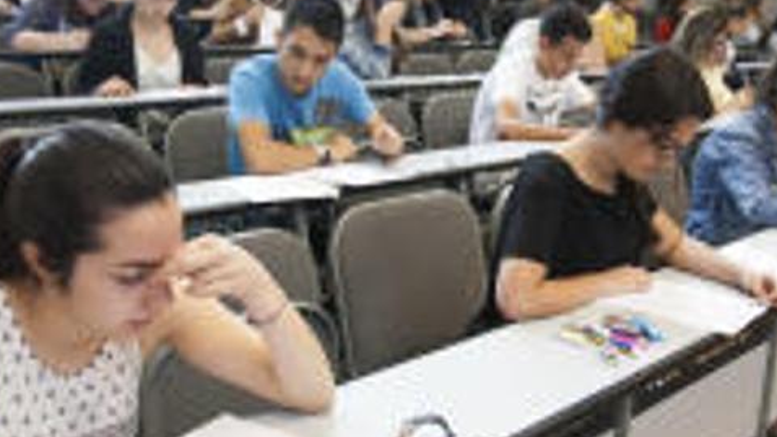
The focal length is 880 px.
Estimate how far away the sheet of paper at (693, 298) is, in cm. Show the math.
Edge pixels: (601, 301), (765, 311)
True size ~ 29.7 cm
Size in pixels = sqrt((765 - 601)**2 + (311 - 301)**2) = 164 px
Depth = focal length * true size / size in pixels = 880 * 29.7 / 164 = 159.4 cm
